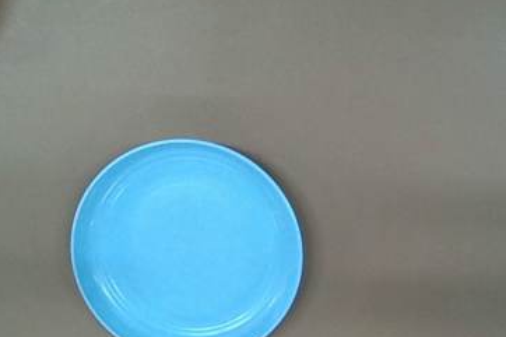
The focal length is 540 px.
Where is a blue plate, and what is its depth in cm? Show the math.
Pixel: (188, 251)
Edge pixels: (71, 251), (302, 251)
Apparent size = 302 - 71 = 231 px
True size ≈ 19.9 cm
Distance = focal length × true size / apparent size = 540 × 19.9 / 231 = 46.5 cm
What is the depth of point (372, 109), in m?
0.455
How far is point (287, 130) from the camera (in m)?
0.461
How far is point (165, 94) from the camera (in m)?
0.457
